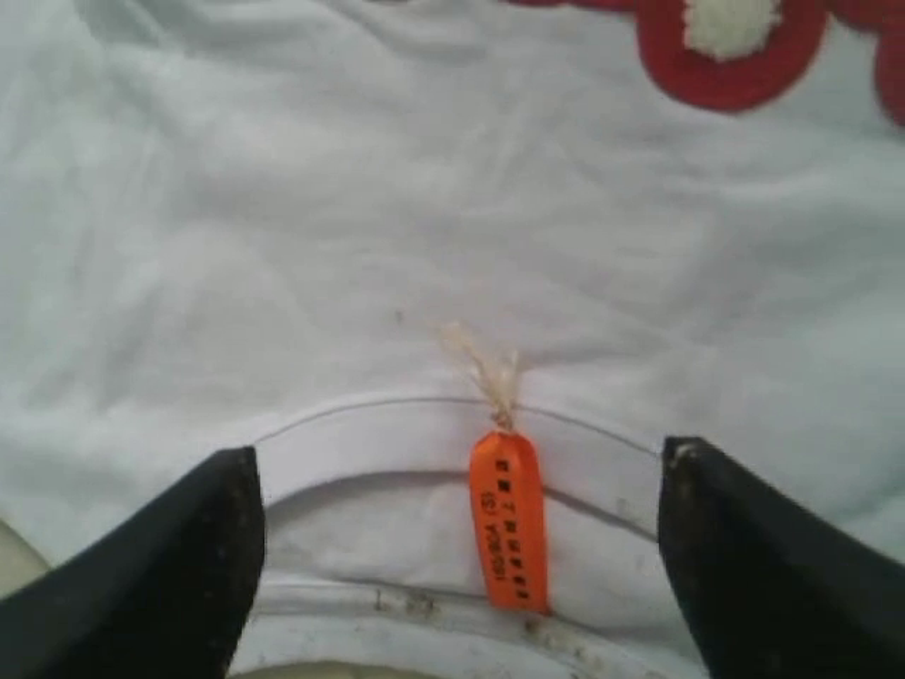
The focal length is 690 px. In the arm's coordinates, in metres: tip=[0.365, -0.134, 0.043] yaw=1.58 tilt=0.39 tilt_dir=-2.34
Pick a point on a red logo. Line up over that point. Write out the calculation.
Red logo: at (730, 50)
Where the gripper would land: (520, 416)
Gap right in the picture ≈ 0.046 m
Gap up in the picture ≈ 0.086 m
Picture right, in the arm's axes = (cos(yaw), sin(yaw)) = (cos(1.58), sin(1.58)) = (-0.009, 1.000)
Picture up, in the arm's axes = (-sin(yaw), cos(yaw)) = (-1.000, -0.009)
Move = gap right × picture right + gap up × picture up = 0.046 × (-0.009, 1.000) + 0.086 × (-1.000, -0.009) = (-0.086, 0.045) m
Goal = tip + move = (0.365, -0.134) + (-0.086, 0.045) = (0.279, -0.089) m
Length of the move = √((-0.086)² + 0.045²) = 0.097 m
Lined up before moving (within 0.02 m)? 0.097 ≥ 0.02, so no
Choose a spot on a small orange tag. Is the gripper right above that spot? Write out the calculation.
Small orange tag: at (509, 521)
Where the gripper would land: (520, 416)
Gap right in the picture ≈ -0.001 m
Gap up in the picture ≈ -0.024 m
Picture right, in the arm's axes = (cos(yaw), sin(yaw)) = (cos(1.58), sin(1.58)) = (-0.009, 1.000)
Picture up, in the arm's axes = (-sin(yaw), cos(yaw)) = (-1.000, -0.009)
Move = gap right × picture right + gap up × picture up = -0.001 × (-0.009, 1.000) + (-0.024) × (-1.000, -0.009) = (0.024, -0.001) m
Goal = tip + move = (0.365, -0.134) + (0.024, -0.001) = (0.389, -0.135) m
Length of the move = √(0.024² + (-0.001)²) = 0.024 m
Lined up (within 0.02 m)? 0.024 ≥ 0.02, so no
